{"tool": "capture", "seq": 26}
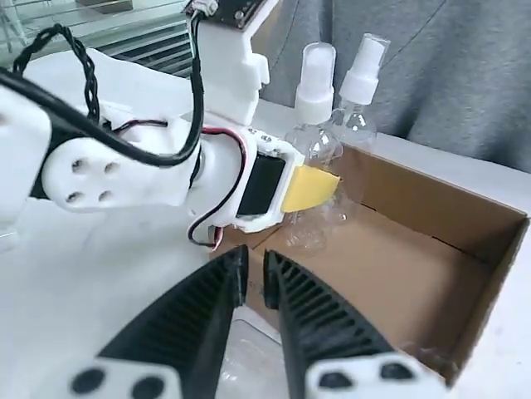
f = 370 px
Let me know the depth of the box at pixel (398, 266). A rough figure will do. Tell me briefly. I'd estimate 285 millimeters.
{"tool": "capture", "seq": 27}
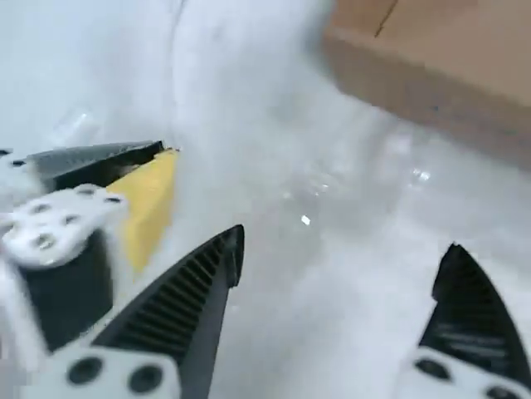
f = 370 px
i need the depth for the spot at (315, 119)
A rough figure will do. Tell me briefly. 200 millimeters, roughly.
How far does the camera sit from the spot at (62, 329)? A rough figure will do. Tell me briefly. I'd say 107 millimeters.
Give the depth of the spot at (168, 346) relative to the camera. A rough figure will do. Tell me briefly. Depth: 85 millimeters.
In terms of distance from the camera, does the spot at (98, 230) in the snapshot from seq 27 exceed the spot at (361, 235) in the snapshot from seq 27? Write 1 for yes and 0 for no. 0
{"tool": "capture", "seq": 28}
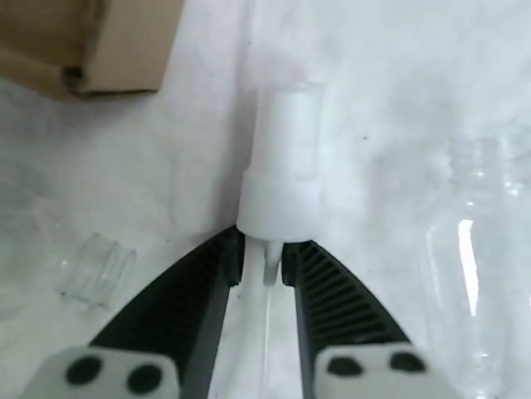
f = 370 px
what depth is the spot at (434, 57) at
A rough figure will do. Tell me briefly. It's roughly 130 millimeters from the lens.
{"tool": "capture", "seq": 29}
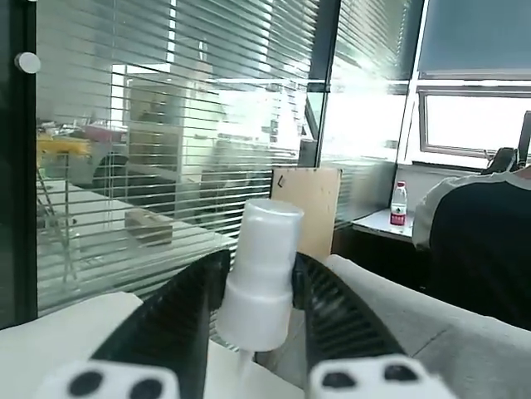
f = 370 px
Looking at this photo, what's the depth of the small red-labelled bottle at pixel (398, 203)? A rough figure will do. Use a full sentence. The small red-labelled bottle at pixel (398, 203) sits about 1782 millimeters away.
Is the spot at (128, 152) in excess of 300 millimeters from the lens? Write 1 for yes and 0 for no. 1
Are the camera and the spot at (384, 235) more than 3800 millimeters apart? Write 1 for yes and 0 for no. 0
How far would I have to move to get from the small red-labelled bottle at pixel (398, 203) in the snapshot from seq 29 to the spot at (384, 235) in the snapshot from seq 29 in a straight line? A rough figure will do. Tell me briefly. Looks like 250 millimeters.
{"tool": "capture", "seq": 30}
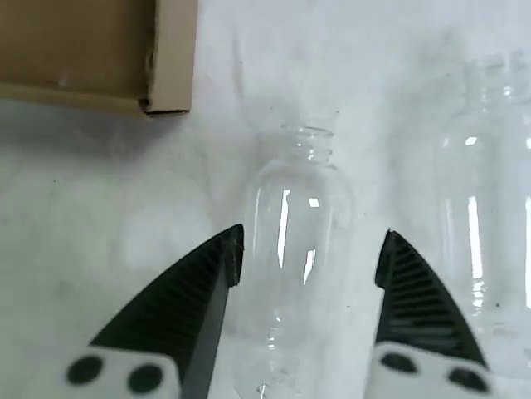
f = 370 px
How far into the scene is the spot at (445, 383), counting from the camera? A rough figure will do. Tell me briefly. Close to 71 millimeters.
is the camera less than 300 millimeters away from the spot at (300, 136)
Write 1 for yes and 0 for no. 1
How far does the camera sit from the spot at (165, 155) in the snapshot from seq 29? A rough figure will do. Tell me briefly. The depth is 828 millimeters.
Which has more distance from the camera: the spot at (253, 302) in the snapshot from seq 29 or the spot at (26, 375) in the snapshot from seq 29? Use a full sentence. That would be the spot at (26, 375) in the snapshot from seq 29.
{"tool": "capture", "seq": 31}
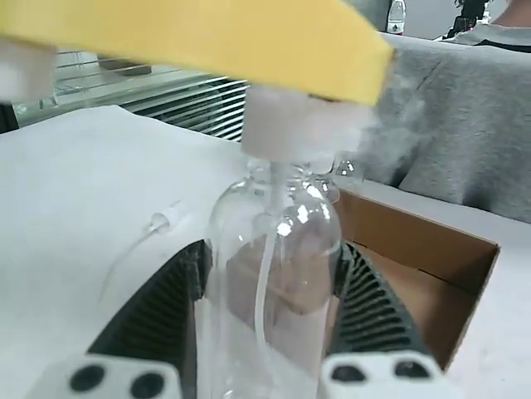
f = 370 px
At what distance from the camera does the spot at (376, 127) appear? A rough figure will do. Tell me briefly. It's about 452 millimeters away.
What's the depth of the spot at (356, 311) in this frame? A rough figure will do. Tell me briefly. Around 97 millimeters.
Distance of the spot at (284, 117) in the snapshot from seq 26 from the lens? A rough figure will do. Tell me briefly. I'd estimate 459 millimeters.
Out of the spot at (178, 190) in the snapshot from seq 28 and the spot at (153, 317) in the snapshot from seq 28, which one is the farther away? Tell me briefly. the spot at (178, 190) in the snapshot from seq 28
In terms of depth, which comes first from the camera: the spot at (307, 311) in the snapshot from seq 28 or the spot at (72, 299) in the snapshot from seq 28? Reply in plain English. Going with the spot at (307, 311) in the snapshot from seq 28.
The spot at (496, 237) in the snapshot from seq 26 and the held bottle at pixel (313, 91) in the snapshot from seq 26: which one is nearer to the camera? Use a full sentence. The held bottle at pixel (313, 91) in the snapshot from seq 26 is closer to the camera.
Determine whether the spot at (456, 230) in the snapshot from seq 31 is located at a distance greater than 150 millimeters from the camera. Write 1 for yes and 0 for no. 1
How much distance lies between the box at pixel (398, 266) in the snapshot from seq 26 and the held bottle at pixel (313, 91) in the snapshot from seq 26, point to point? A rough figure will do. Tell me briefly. Roughly 152 millimeters in a straight line.
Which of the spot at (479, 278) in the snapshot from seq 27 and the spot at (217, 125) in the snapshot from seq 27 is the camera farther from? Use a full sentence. The more distant is the spot at (217, 125) in the snapshot from seq 27.
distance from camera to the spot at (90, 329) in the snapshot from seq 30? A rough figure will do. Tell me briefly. Around 180 millimeters.
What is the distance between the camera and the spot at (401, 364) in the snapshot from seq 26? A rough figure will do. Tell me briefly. Around 77 millimeters.
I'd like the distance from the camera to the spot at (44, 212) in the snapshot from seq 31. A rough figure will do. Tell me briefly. Close to 394 millimeters.
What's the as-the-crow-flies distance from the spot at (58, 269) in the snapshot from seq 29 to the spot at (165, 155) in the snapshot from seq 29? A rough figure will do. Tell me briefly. About 308 millimeters.
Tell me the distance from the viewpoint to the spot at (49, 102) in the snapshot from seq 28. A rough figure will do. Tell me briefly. Close to 133 millimeters.
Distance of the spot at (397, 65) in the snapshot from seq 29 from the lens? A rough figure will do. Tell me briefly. 1739 millimeters, roughly.
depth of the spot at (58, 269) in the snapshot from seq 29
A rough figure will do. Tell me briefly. About 694 millimeters.
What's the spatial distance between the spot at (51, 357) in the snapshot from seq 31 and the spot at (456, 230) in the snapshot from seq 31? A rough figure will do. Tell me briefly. Roughly 305 millimeters.
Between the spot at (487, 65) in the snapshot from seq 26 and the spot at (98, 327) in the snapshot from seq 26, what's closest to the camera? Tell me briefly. the spot at (98, 327) in the snapshot from seq 26
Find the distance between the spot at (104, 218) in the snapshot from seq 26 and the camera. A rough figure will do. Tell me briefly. It's roughly 315 millimeters from the lens.
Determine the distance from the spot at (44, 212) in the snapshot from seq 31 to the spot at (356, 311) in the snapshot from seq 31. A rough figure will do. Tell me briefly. approx 396 millimeters
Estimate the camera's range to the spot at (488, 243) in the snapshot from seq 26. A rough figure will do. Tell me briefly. Maybe 280 millimeters.
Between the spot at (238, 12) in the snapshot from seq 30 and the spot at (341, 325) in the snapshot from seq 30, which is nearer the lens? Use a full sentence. The spot at (238, 12) in the snapshot from seq 30 is closer.
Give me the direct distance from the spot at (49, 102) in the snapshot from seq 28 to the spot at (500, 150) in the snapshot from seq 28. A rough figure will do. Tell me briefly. Around 161 millimeters, point to point.
